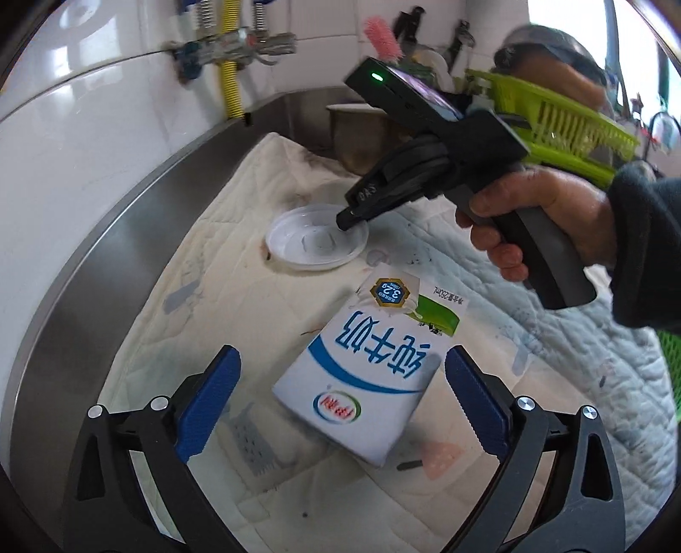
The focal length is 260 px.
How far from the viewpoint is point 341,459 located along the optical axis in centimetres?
12.3

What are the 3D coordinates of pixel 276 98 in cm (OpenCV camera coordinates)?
(-11.2, -29.4, 35.6)

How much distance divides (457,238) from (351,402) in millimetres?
203

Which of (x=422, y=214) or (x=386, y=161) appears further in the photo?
(x=422, y=214)

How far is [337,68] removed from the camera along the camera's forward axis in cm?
36.8

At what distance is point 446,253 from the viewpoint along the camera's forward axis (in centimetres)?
23.4

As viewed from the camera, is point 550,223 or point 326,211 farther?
point 326,211

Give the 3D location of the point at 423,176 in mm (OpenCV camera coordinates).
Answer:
(46, -56, 137)

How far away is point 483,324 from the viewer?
179mm

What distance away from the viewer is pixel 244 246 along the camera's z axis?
24.3 centimetres

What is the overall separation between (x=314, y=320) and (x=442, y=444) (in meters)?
0.13

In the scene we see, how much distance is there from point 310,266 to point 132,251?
0.14 metres

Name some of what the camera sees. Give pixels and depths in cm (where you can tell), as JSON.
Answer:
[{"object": "green basket", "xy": [553, 114]}, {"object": "white plastic cup lid", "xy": [317, 240], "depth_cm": 24.7}, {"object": "quilted cloth", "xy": [212, 306], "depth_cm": 19.7}]

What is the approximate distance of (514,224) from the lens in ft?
0.44

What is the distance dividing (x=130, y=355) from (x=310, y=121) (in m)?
0.47

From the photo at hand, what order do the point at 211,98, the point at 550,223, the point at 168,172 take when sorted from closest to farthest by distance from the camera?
the point at 550,223
the point at 168,172
the point at 211,98

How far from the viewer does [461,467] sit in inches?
4.38

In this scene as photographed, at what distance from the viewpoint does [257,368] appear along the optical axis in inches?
6.56
